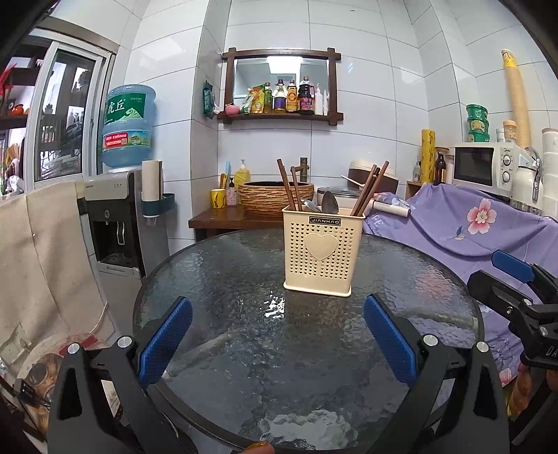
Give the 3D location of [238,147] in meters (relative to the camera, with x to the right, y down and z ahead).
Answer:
(-0.257, -0.551, 1.259)

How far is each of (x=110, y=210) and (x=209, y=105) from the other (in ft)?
2.313

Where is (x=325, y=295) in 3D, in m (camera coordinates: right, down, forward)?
(0.089, 0.114, 0.387)

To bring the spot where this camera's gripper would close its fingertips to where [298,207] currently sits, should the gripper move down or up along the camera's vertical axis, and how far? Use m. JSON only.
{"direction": "up", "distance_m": 0.086}

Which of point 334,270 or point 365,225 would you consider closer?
point 334,270

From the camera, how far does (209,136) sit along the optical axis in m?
1.098

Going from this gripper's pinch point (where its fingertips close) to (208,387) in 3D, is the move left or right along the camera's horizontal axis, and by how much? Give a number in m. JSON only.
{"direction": "left", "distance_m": 0.082}

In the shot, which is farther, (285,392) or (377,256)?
(377,256)

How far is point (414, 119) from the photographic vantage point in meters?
1.119

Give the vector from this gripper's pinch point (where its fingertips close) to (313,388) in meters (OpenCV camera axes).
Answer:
(0.040, 0.142, 0.068)

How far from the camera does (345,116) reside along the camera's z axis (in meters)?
1.165

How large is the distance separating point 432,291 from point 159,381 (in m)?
0.524

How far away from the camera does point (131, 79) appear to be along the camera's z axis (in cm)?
75.2

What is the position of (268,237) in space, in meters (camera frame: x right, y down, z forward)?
(-0.033, 0.008, 0.713)

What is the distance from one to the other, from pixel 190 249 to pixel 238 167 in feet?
2.785

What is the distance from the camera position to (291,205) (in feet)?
1.296

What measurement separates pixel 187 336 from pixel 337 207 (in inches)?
13.47

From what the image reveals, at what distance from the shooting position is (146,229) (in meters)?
0.822

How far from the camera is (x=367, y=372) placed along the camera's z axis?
0.695 feet

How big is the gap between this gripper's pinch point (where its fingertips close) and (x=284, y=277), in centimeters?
33.4

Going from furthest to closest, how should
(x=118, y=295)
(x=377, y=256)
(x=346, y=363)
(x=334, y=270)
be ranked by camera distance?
(x=118, y=295), (x=377, y=256), (x=334, y=270), (x=346, y=363)

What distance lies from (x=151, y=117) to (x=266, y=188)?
2.184 ft

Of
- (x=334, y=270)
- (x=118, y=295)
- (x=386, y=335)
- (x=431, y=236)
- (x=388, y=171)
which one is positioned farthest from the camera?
(x=388, y=171)

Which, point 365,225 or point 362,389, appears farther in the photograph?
point 365,225

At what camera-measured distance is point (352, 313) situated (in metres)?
0.334

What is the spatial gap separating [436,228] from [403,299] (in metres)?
0.639

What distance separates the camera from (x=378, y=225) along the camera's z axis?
2.922ft
